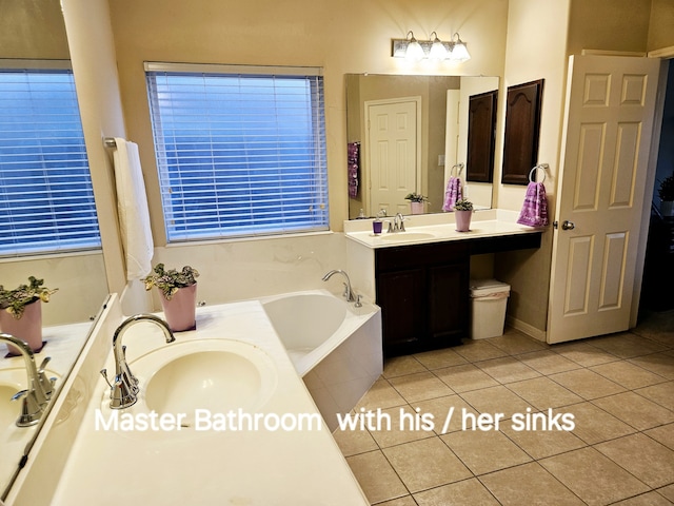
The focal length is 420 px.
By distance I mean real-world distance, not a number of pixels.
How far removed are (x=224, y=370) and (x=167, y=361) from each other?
0.62 ft

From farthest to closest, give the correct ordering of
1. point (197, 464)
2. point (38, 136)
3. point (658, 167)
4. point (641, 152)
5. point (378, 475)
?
point (658, 167) > point (641, 152) > point (378, 475) > point (38, 136) > point (197, 464)

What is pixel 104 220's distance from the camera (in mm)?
1673

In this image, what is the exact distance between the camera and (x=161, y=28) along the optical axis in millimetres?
2590

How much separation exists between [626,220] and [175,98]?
3290 millimetres

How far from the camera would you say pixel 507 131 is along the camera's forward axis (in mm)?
3314

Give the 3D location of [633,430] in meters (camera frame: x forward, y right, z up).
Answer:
(2.16, 1.53, -0.92)

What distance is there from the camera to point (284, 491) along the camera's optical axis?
0.82 metres

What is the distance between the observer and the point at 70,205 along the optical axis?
1.30 meters

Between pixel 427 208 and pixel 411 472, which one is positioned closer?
pixel 411 472

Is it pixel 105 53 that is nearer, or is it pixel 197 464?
pixel 197 464

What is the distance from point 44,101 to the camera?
45.4 inches

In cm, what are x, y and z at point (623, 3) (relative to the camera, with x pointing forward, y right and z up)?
(285, 196, 170)

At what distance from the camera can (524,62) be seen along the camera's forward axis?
312 centimetres

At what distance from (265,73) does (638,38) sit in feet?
8.63

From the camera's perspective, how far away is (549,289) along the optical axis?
310cm

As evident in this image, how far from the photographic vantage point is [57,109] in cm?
125

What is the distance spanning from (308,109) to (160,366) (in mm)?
2174

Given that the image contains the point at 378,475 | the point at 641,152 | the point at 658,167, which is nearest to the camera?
the point at 378,475

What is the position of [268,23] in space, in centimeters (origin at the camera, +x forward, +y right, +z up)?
(277, -46, 152)

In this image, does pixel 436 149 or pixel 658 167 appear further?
pixel 658 167

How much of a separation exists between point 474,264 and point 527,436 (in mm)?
1748

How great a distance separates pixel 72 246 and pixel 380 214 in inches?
91.1
